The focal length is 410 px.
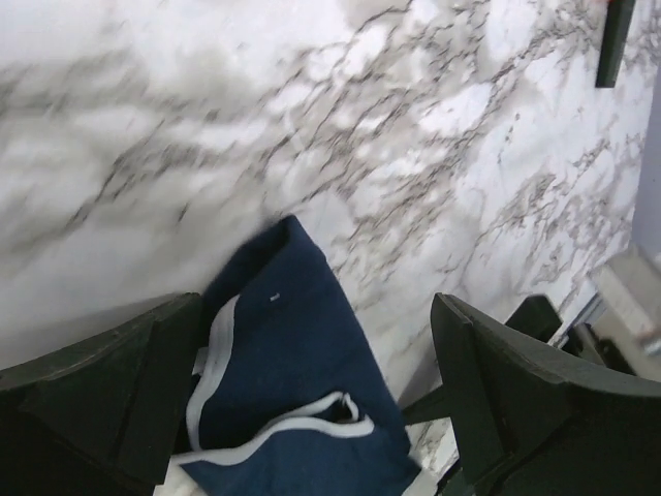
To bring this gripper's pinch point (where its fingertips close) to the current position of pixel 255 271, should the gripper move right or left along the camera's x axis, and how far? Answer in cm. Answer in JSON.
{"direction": "left", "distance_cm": 2.6}

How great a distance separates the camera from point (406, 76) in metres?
0.205

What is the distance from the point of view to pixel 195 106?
0.138m

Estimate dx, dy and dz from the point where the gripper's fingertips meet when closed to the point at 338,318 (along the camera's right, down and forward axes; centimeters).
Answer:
(0.9, 1.1, 3.4)

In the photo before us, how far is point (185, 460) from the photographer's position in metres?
0.145

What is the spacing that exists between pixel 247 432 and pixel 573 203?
1.281 ft

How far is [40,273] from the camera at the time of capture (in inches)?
4.69

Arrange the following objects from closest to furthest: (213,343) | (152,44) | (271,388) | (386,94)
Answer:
(152,44) → (213,343) → (271,388) → (386,94)

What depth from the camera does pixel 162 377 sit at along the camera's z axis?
0.115 meters

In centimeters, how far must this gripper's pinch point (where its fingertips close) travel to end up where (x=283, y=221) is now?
4.2

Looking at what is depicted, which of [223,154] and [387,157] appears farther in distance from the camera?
[387,157]

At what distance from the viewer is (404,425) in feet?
0.795

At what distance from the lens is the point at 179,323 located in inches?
5.02

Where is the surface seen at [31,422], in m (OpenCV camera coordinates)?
(-0.049, 0.028, 0.066)

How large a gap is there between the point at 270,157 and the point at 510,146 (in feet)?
0.677

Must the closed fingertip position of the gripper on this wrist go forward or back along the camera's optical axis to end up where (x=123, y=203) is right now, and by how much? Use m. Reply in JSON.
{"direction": "back", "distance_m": 0.019}

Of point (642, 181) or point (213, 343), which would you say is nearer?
point (213, 343)

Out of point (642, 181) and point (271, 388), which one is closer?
point (271, 388)

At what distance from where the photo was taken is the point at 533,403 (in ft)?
0.248

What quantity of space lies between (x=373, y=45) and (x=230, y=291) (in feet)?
0.420

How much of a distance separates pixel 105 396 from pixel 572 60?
39.9 cm

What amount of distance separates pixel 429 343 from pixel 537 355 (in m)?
0.196

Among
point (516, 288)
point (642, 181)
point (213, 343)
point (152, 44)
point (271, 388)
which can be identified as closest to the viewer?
point (152, 44)

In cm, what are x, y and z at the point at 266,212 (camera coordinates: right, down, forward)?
(-2.8, -1.7, 16.7)

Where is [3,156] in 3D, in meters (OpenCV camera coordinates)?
(-0.089, -0.026, 0.108)

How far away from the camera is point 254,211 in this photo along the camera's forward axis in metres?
0.163
